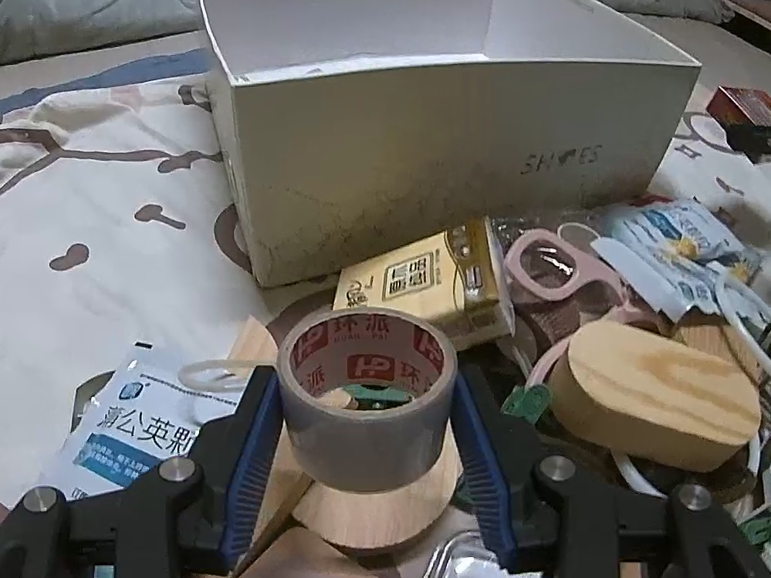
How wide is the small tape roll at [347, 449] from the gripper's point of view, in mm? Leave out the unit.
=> 39
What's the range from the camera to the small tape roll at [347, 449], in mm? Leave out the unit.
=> 103
